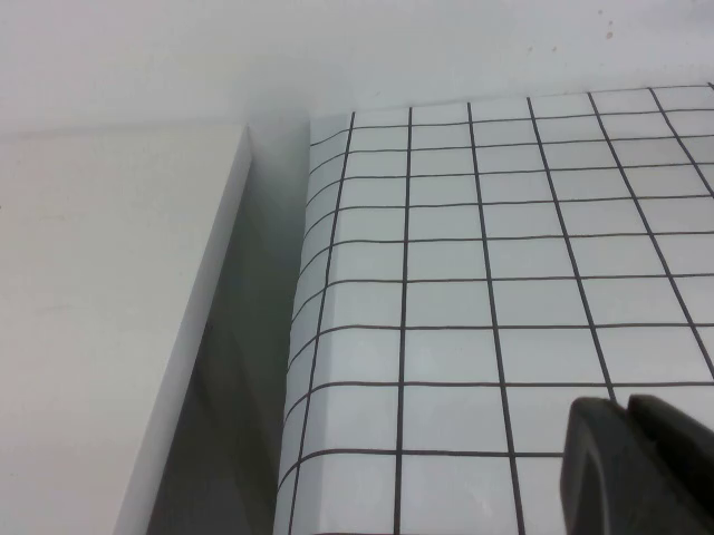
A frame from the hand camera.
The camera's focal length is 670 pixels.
Need depth of the white block at pixel (102, 313) from the camera. Report lengths in cm. Answer in JSON.
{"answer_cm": 38.2}
Let me know the depth of the point at (637, 192). Report lengths in cm. Answer in JSON.
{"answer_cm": 43.5}
Does the point at (456, 280) or the point at (214, 483) sit farther from the camera? Answer in JSON.
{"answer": "point at (214, 483)"}
Is the point at (346, 51) nearer than 130 cm to the camera or not? Answer in JSON.
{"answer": true}
Let me know the depth of the point at (436, 122). Report lengths in cm. Answer in JSON.
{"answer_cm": 53.2}
Where along the depth axis is the point at (99, 439), counting from the camera (cm)? Answer in JSON.
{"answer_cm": 31.0}
